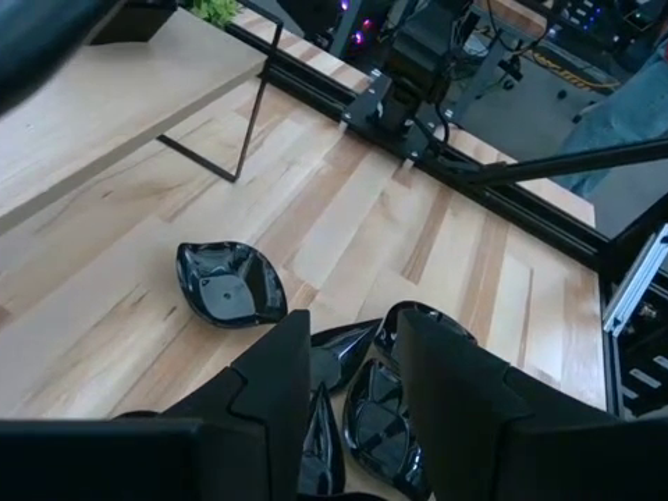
Input: Side offset from my fingertips to the small glossy plate near (227, 277)?
Output: Left: 86 millimetres.
Input: Looking at this photo, what's the depth of the small glossy plate near (227, 277)?
Output: 381 millimetres.
